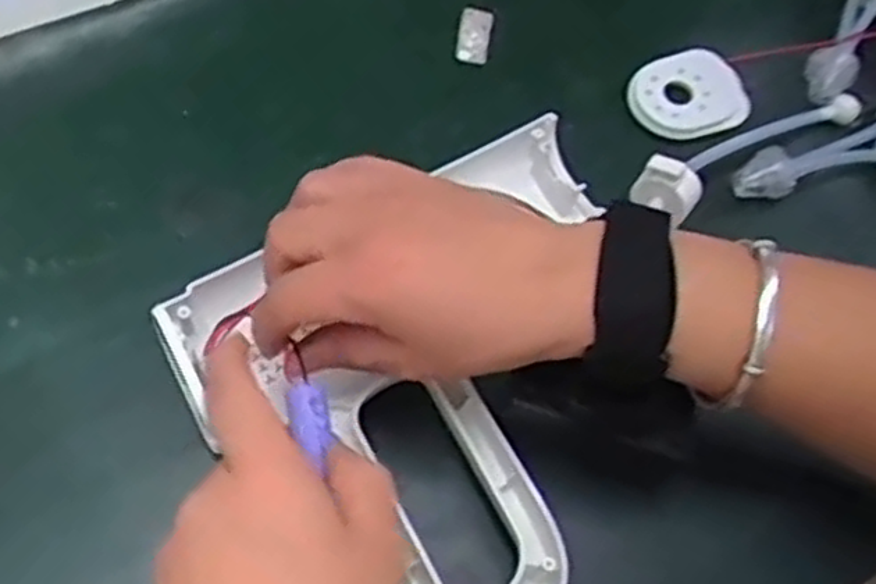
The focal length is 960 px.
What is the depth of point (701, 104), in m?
0.48
